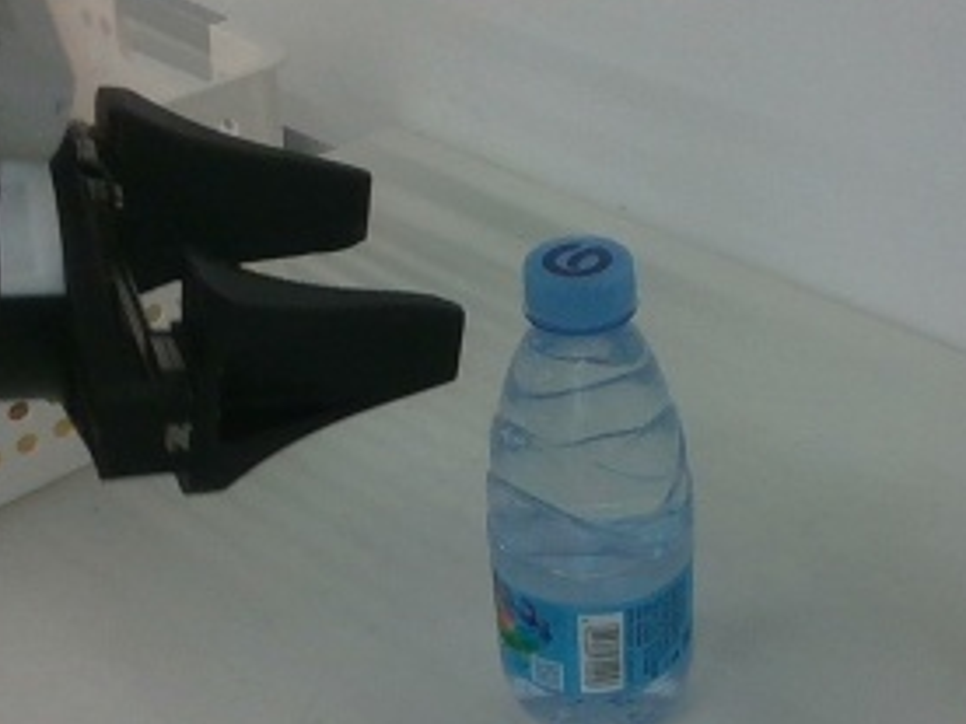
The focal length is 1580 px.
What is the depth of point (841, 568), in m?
0.584
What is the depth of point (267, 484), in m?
0.628
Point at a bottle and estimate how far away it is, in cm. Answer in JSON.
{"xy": [586, 428], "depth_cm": 43.8}
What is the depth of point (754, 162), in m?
0.732
